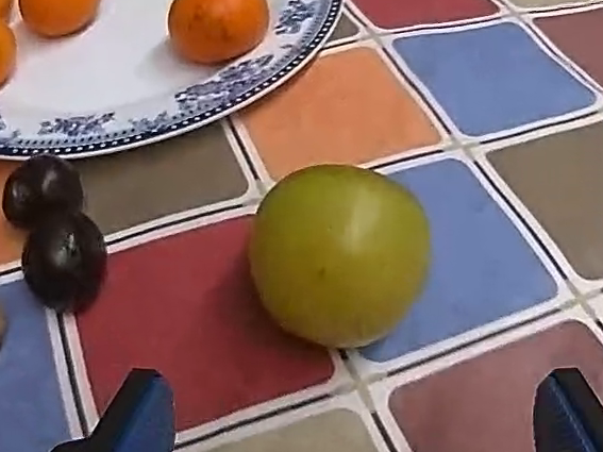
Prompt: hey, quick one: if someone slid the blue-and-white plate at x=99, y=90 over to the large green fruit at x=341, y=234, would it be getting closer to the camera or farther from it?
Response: closer

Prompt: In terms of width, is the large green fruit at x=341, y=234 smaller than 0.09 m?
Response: yes

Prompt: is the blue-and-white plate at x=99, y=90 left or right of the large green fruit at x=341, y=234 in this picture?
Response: left

